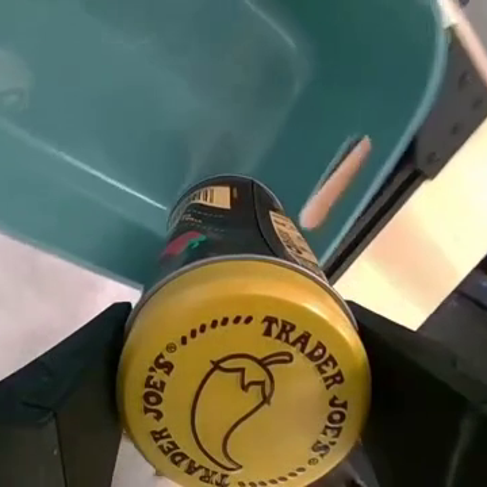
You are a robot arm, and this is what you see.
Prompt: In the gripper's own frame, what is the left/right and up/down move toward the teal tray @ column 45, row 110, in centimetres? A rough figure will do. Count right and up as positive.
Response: (-8, 4)

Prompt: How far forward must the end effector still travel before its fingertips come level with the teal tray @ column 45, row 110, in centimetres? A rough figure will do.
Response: 12

